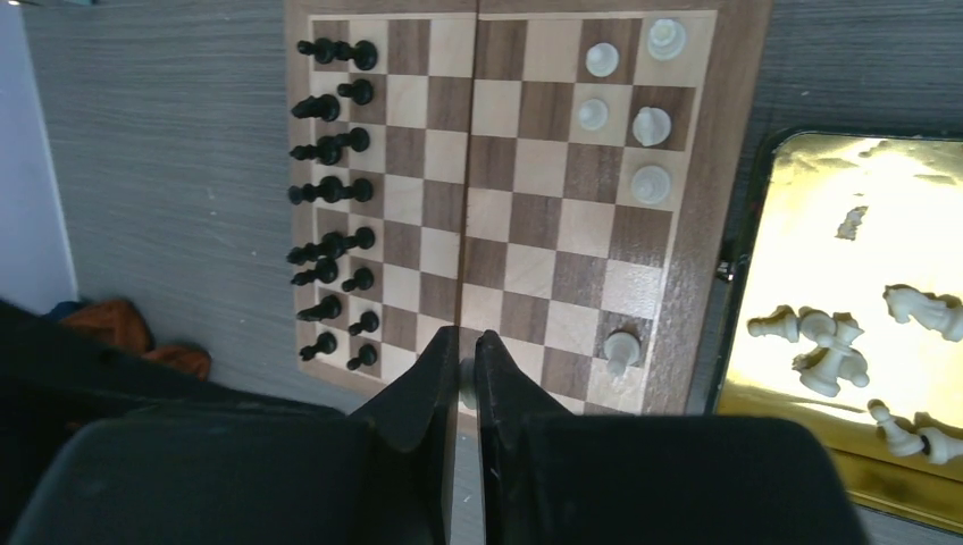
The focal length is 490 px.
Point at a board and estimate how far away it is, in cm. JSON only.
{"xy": [522, 250], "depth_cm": 29.6}
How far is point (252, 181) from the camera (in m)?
0.409
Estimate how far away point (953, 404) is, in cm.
24.4
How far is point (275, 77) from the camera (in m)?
0.371
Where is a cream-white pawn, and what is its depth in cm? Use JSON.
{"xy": [817, 377], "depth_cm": 25.3}
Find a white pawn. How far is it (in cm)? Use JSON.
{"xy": [904, 443], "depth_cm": 24.5}
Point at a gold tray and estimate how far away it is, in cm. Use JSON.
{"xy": [840, 173], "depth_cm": 23.9}
